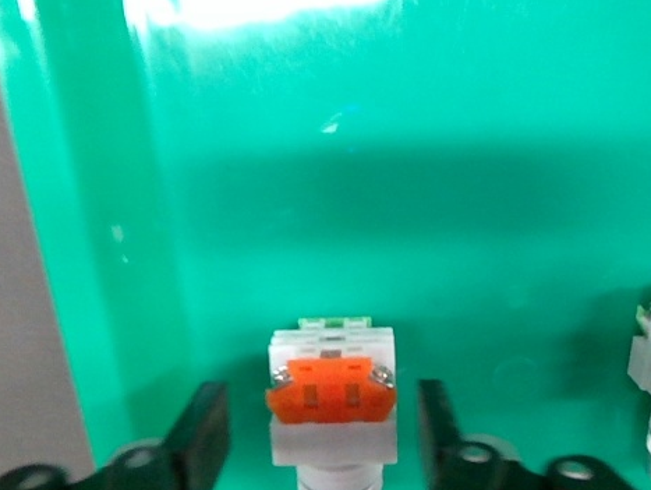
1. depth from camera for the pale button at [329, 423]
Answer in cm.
In camera coordinates, the pale button at [329, 423] has a depth of 15.4cm.
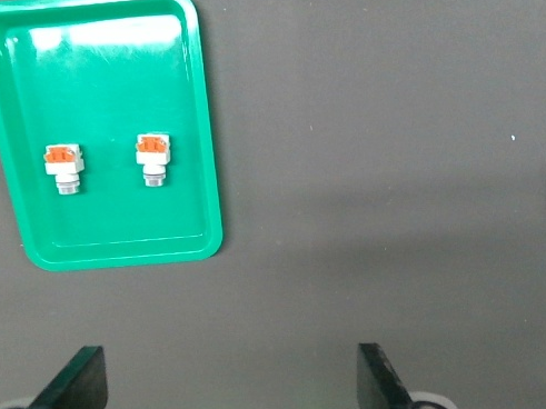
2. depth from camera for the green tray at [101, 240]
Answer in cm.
In camera coordinates, the green tray at [101, 240] has a depth of 58.5cm.
